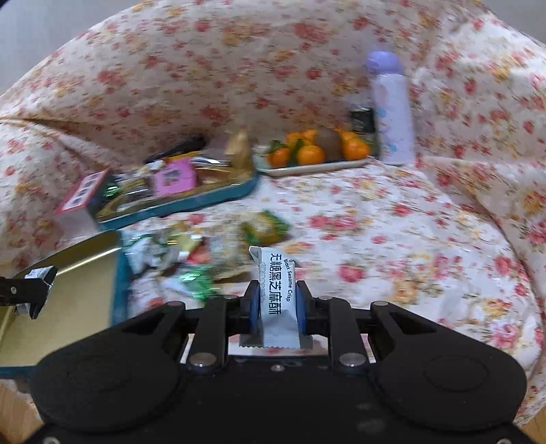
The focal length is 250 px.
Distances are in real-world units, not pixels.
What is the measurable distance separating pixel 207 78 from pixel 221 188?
0.733 feet

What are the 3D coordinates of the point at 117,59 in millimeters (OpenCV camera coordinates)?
(-310, -313, 336)

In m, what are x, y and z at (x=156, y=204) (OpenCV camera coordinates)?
(-0.193, -0.029, 0.368)

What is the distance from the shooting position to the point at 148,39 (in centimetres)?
32.9

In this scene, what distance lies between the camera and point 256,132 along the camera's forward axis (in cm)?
50.8

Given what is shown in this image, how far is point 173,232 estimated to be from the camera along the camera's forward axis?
31.6 centimetres

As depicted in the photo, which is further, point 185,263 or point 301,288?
point 185,263

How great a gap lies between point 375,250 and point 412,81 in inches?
13.28

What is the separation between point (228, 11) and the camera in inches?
12.59

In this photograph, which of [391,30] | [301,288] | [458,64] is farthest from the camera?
[391,30]

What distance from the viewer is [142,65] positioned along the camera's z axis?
356mm

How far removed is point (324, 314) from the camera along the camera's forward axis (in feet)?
0.311

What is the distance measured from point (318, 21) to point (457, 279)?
1.431 ft

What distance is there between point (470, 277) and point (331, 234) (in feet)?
0.526

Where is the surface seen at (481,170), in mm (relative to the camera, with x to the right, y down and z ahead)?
(230, -60, 218)

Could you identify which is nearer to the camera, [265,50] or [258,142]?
[265,50]

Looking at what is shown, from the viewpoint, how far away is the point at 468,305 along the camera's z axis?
0.173 metres

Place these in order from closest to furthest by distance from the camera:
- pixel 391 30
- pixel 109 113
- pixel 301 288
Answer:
1. pixel 301 288
2. pixel 391 30
3. pixel 109 113

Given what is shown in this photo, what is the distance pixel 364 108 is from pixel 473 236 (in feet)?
0.996

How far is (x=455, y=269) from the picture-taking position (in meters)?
0.202

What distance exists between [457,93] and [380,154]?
7.08 inches

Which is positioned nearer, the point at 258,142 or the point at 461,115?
the point at 461,115

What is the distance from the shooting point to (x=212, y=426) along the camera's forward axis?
0.035 meters
